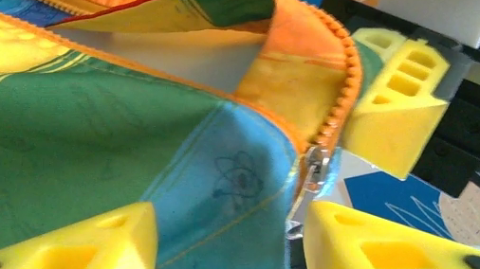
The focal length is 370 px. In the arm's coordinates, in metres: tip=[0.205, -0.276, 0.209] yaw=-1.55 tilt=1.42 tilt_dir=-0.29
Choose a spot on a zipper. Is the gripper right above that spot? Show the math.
Zipper: at (315, 157)
Going straight down, the gripper lands at: (184, 230)
Error right in the image ≈ 0.016 m
Error up in the image ≈ 0.022 m
Image right, in the arm's axes = (cos(yaw), sin(yaw)) = (cos(-1.55), sin(-1.55)) = (0.021, -1.000)
Image up, in the arm's axes = (-sin(yaw), cos(yaw)) = (1.000, 0.021)
Move = error right × image right + error up × image up = 0.016 × (0.021, -1.000) + 0.022 × (1.000, 0.021) = (0.022, -0.016) m
Goal = tip + move = (0.205, -0.276) + (0.022, -0.016) = (0.227, -0.292) m
Distance to move = √(0.022² + (-0.016)²) = 0.027 m
Lined up (within 0.02 m)? 0.027 ≥ 0.02, so no
